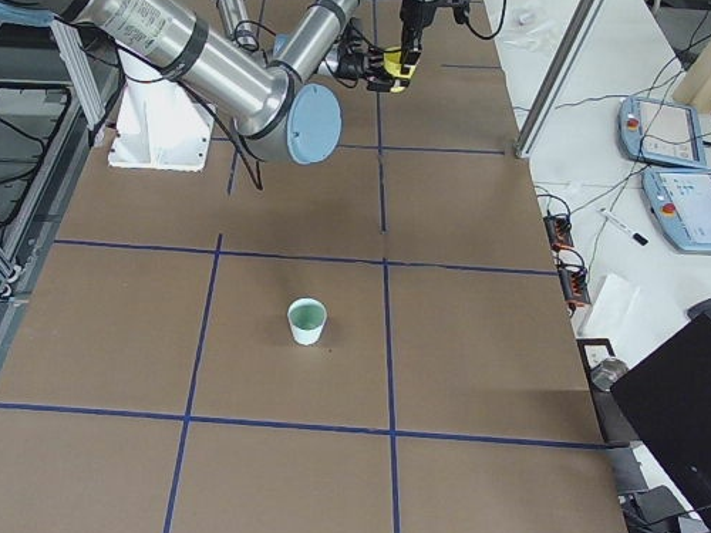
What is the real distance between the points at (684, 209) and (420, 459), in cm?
107.2
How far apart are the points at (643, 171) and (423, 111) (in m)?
0.667
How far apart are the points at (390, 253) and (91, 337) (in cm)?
70.2
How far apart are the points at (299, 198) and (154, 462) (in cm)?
71.7
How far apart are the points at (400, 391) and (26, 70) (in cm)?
305.3
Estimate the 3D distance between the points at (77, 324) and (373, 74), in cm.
88.3
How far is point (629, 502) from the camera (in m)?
1.013
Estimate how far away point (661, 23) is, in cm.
258.3
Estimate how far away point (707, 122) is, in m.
1.679
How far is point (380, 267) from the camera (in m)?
1.229
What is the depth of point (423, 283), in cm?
120.2
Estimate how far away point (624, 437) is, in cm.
103.7
